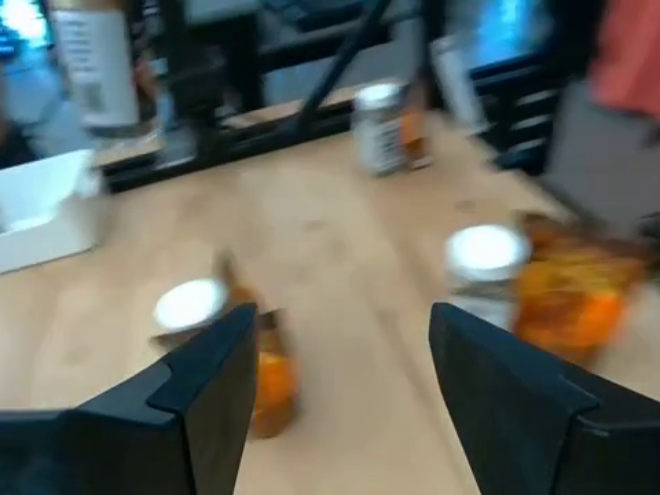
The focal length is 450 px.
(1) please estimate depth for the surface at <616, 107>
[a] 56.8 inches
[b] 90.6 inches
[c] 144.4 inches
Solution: b
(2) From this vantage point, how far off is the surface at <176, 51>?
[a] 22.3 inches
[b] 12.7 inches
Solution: a
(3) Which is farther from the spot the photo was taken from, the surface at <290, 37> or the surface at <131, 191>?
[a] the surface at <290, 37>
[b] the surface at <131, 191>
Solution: a
